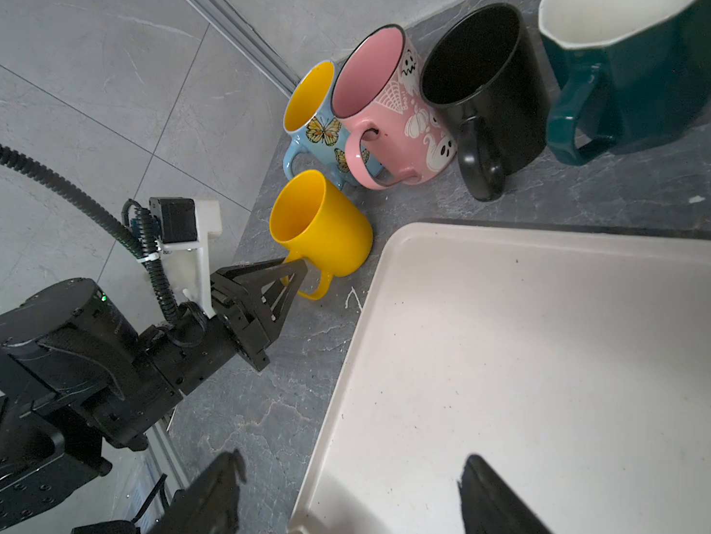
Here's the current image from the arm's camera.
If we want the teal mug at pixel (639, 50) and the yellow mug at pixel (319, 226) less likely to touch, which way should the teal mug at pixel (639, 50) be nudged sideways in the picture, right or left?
right
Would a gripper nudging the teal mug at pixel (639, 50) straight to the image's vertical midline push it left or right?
left
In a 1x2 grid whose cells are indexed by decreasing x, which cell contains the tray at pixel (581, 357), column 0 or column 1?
column 0
